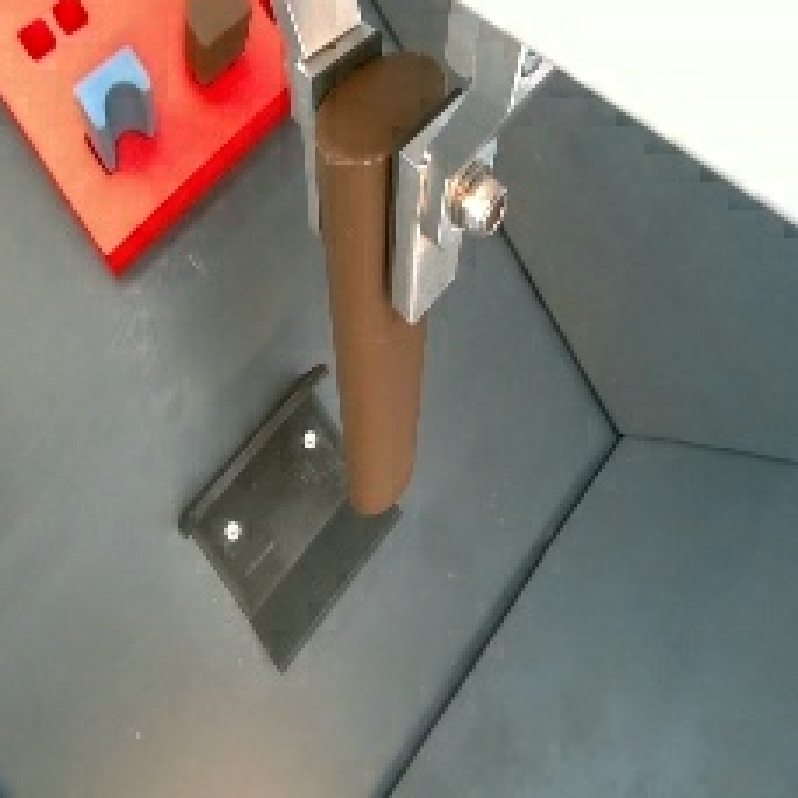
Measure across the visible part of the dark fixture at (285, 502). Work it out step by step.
Physical size ~ 11.2 cm
Edge pixels: (231, 455), (358, 566)
Size in the image = sqrt((358 - 231)**2 + (566 - 455)**2) = 169 px
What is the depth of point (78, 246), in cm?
39.4
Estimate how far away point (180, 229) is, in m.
0.42
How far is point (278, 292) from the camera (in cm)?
43.4
